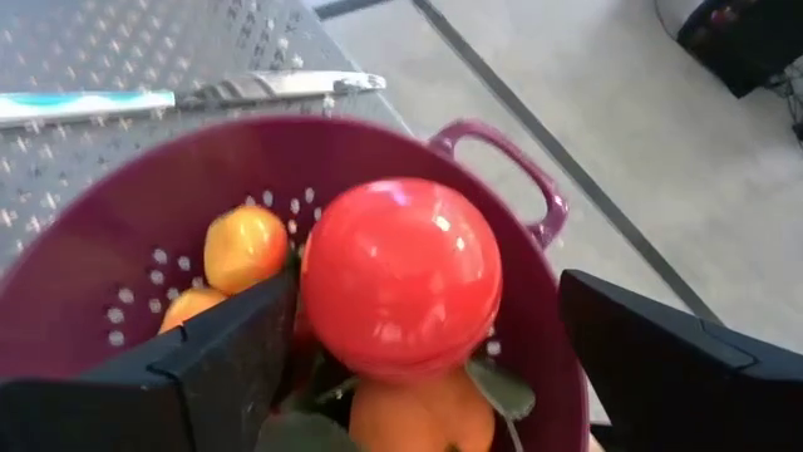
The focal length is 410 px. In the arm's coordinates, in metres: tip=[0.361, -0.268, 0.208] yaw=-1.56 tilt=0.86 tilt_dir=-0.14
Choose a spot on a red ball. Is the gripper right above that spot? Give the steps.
Red ball: pixel (402, 278)
Going straight down, the gripper lands at: (437, 293)
Gap right in the picture ~ -0.012 m
Gap up in the picture ~ -0.002 m
Picture right, in the arm's axes = (cos(yaw), sin(yaw)) = (cos(-1.56), sin(-1.56)) = (0.011, -1.000)
Picture up, in the arm's axes = (-sin(yaw), cos(yaw)) = (1.000, 0.011)
Move = gap right * picture right + gap up * picture up = -0.012 * (0.011, -1.000) + (-0.002) * (1.000, 0.011) = (-0.002, 0.012) m
Goal = tip + move = (0.361, -0.268) + (-0.002, 0.012) = (0.359, -0.256) m
Distance to move = sqrt((-0.002)**2 + 0.012**2) = 0.012 m
Lined up (within 0.02 m)? 0.012 < 0.02, so yes
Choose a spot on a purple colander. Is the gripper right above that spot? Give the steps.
Purple colander: pixel (75, 314)
Going straight down, the gripper lands at: (437, 293)
Gap right in the picture ~ -0.096 m
Gap up in the picture ~ -0.005 m
Picture right, in the arm's axes = (cos(yaw), sin(yaw)) = (cos(-1.56), sin(-1.56)) = (0.011, -1.000)
Picture up, in the arm's axes = (-sin(yaw), cos(yaw)) = (1.000, 0.011)
Move = gap right * picture right + gap up * picture up = -0.096 * (0.011, -1.000) + (-0.005) * (1.000, 0.011) = (-0.006, 0.096) m
Goal = tip + move = (0.361, -0.268) + (-0.006, 0.096) = (0.355, -0.172) m
Distance to move = sqrt((-0.006)**2 + 0.096**2) = 0.096 m
Lined up (within 0.02 m)? 0.096 >= 0.02, so no
